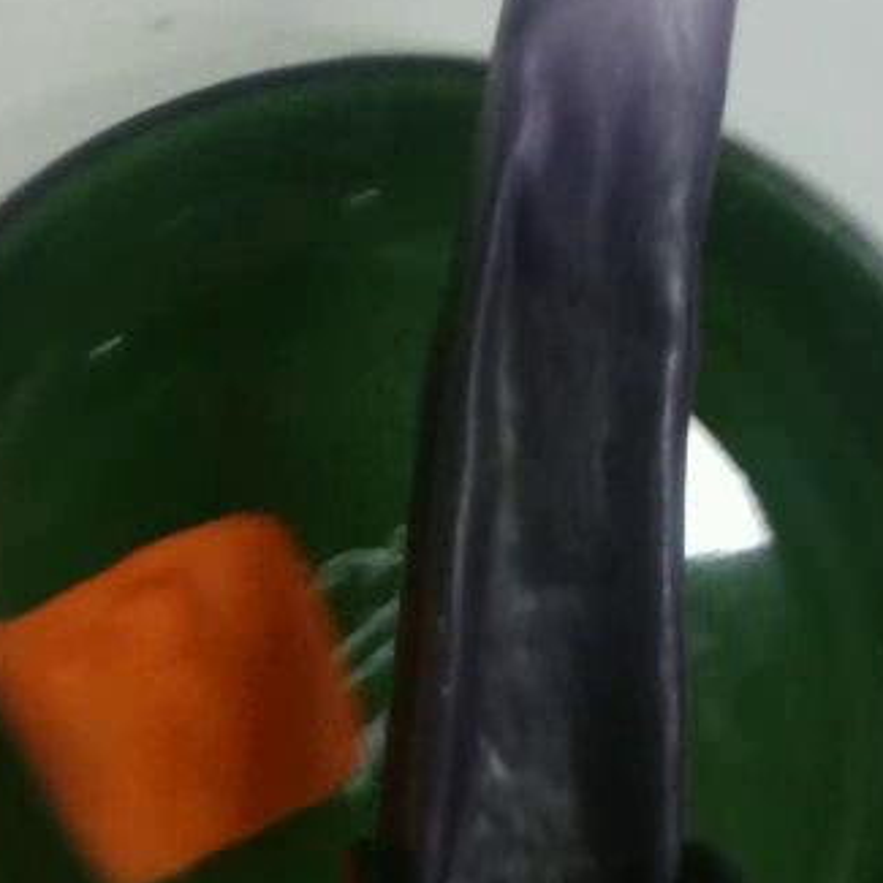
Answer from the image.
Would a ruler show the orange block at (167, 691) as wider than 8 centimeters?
no
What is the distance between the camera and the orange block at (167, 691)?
9.7 inches
